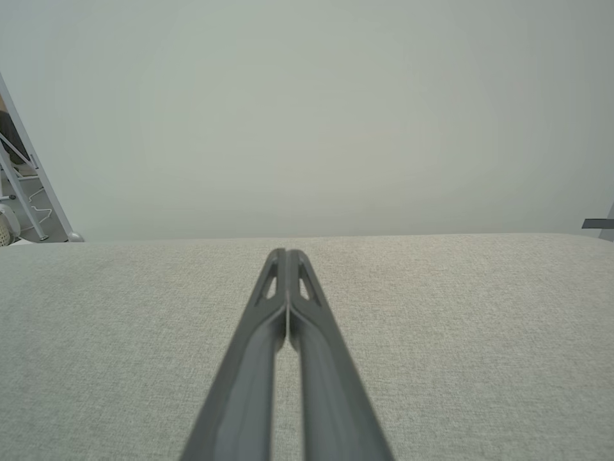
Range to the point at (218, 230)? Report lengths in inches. 25.6
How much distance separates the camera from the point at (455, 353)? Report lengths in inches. 9.7
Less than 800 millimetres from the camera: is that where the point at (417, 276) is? Yes.
